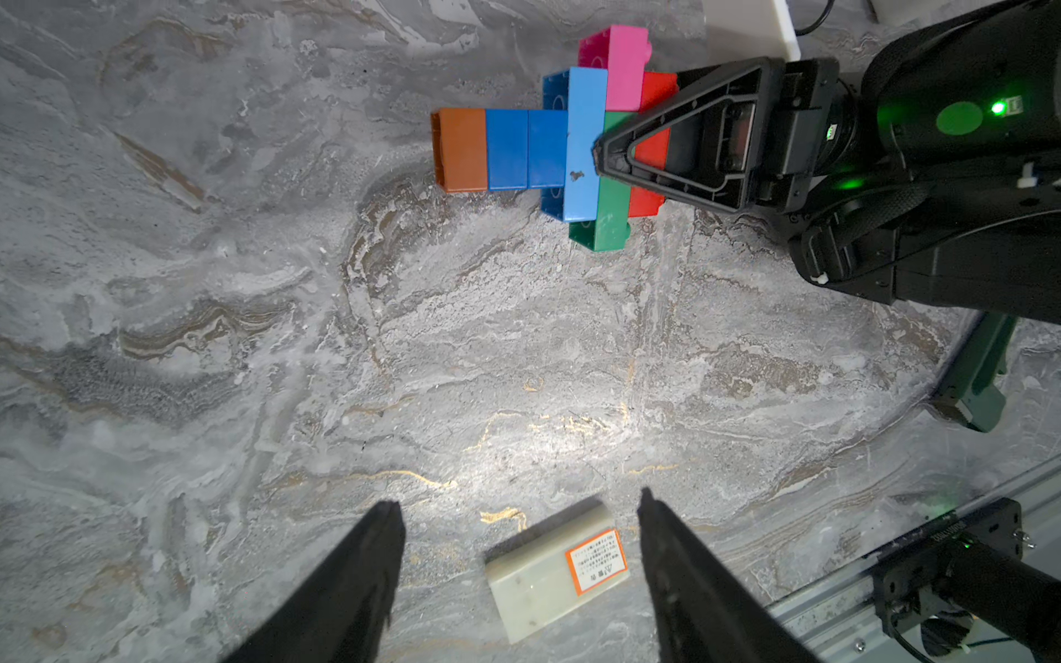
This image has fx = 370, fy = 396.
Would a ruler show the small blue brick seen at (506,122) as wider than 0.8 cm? yes
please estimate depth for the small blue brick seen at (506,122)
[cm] approx. 16.9 cm
